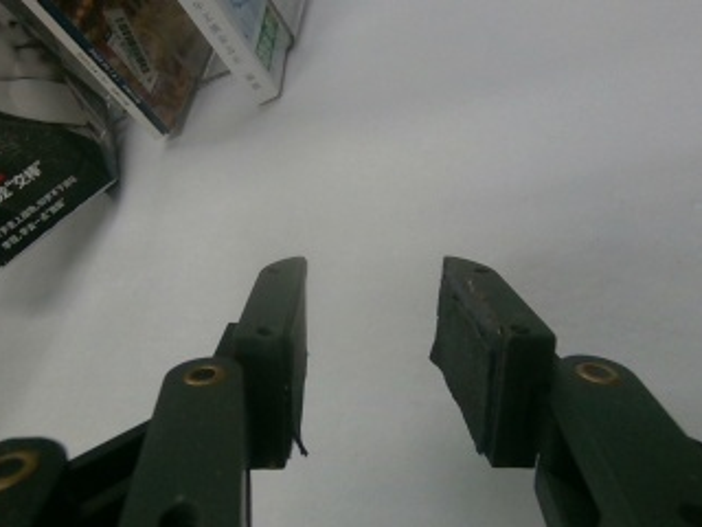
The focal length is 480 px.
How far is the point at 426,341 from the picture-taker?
14.9 centimetres

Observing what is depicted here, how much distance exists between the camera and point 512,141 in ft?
0.570

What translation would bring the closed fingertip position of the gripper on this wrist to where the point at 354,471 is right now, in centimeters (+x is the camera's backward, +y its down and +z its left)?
(-2.6, 5.4, 0.3)

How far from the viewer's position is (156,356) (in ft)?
0.678

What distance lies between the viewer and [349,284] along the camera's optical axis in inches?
6.88

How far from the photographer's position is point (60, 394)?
8.89 inches

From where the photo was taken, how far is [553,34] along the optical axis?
192mm

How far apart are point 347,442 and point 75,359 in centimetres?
16.5

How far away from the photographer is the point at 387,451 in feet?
0.450

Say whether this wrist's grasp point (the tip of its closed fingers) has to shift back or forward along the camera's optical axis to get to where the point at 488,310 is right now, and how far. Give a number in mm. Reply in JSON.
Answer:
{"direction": "back", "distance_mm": 32}

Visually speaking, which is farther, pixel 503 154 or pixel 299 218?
pixel 299 218

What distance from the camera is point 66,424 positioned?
21.2cm

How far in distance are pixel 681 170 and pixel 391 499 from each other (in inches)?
4.89

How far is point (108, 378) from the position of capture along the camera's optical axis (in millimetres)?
215

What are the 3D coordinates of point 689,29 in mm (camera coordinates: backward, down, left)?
(-163, -78, -113)

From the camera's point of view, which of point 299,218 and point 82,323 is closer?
point 299,218

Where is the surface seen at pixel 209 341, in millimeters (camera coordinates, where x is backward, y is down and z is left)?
(-195, 32, 59)

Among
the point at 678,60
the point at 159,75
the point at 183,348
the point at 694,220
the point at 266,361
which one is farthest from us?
the point at 159,75

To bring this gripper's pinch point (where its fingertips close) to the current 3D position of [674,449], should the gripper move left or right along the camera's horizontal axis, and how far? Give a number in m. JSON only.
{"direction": "right", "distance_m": 0.033}

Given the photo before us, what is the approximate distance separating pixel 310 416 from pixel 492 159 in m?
0.110

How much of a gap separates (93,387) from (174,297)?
0.185 feet

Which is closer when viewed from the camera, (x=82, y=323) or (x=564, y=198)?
(x=564, y=198)

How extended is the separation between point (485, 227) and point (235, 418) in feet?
0.398

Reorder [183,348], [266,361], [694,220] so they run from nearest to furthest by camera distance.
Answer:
[266,361] → [694,220] → [183,348]

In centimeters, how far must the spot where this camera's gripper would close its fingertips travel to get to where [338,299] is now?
6.2

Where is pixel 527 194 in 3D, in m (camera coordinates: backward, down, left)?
(-0.160, -0.023, -0.058)

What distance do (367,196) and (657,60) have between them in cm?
10.9
